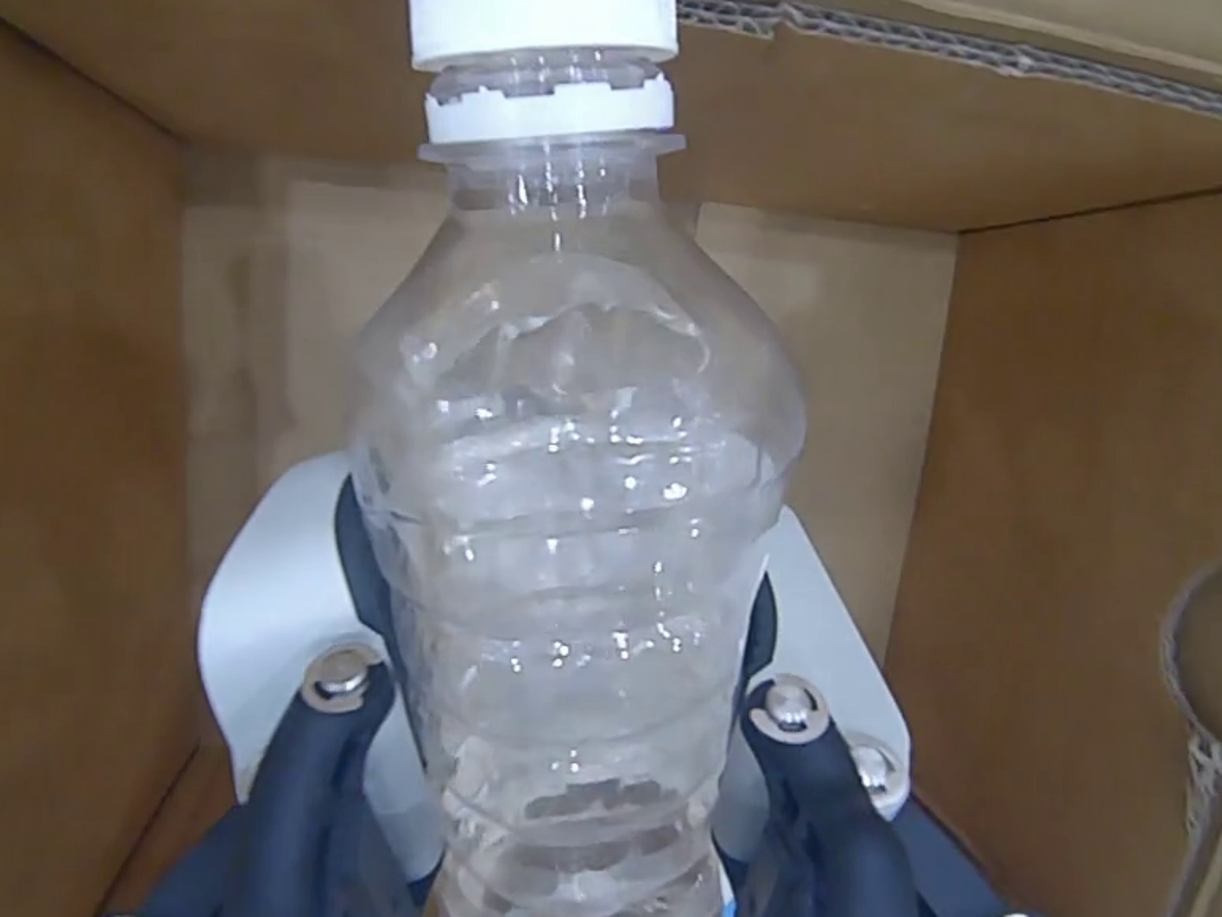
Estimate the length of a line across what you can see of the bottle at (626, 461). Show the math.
Real span ≈ 5.7 cm
Edge pixels: (353, 452), (788, 467)
Span in pixels = √((788 − 353)² + (467 − 452)²) = 435 px
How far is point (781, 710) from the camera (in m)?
0.092
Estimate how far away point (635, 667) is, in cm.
9.9
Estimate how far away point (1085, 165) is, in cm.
18.8
